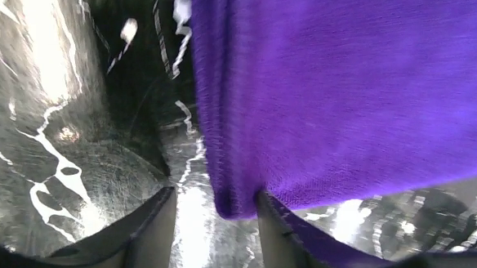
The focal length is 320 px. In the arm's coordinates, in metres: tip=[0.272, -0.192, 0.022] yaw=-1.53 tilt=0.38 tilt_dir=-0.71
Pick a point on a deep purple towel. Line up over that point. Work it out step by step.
Deep purple towel: pixel (337, 65)
Spot straight below the gripper: (210, 185)
Offset right in the picture ~ 0.054 m
Offset up in the picture ~ 0.057 m
Picture right, in the arm's axes = (cos(yaw), sin(yaw)) = (cos(-1.53), sin(-1.53)) = (0.041, -0.999)
Picture up, in the arm's axes = (-sin(yaw), cos(yaw)) = (0.999, 0.041)
Move = offset right * picture right + offset up * picture up = 0.054 * (0.041, -0.999) + 0.057 * (0.999, 0.041) = (0.059, -0.052) m
New position = tip + move = (0.272, -0.192) + (0.059, -0.052) = (0.331, -0.244) m
Length of the move = sqrt(0.059**2 + (-0.052)**2) = 0.079 m
Already lined up (within 0.02 m)? 0.079 >= 0.02, so no
